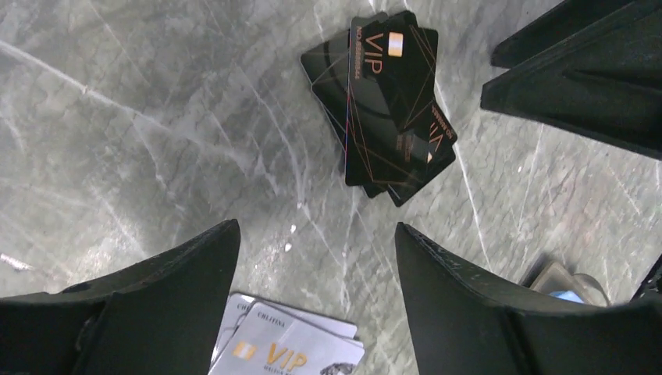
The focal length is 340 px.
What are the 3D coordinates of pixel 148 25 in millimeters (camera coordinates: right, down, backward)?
(-76, -68, -139)

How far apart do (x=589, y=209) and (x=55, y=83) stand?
1.241 ft

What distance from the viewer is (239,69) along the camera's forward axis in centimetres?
15.7

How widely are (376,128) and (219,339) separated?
0.461ft

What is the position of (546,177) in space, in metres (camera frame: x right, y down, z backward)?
(0.168, -0.009, -0.260)

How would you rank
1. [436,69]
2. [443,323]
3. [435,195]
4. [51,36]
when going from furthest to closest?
[435,195] → [436,69] → [51,36] → [443,323]

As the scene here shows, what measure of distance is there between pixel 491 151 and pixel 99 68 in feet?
0.747

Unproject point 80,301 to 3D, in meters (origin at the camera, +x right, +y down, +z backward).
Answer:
(-0.043, 0.020, -0.058)

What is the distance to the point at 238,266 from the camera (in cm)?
17.7

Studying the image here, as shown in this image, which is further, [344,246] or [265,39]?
[344,246]

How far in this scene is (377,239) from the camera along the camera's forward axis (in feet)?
0.684

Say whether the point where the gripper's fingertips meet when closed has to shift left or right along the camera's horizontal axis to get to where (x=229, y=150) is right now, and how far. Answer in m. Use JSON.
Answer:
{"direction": "left", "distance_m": 0.042}

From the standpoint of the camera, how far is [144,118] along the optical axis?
0.479 ft

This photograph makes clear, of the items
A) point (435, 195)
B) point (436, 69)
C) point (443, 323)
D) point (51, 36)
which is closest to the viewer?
point (443, 323)

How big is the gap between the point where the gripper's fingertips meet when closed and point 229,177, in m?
0.052

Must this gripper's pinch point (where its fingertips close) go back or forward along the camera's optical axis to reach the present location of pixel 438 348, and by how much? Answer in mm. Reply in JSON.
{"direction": "back", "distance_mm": 58}

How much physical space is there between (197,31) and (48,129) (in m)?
0.072

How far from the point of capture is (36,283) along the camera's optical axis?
0.142 meters

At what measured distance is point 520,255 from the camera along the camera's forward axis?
0.267 meters

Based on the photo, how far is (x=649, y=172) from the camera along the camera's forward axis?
0.318 m

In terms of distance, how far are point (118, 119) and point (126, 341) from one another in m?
0.107

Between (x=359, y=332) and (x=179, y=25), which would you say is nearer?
(x=179, y=25)

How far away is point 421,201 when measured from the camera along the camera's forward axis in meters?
0.216

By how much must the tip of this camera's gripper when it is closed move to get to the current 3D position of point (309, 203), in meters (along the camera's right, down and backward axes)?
(-0.005, -0.010, -0.036)

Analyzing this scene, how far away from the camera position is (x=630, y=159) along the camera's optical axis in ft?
0.988

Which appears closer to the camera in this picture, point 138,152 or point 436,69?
point 138,152

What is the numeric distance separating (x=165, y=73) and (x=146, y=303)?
0.108m
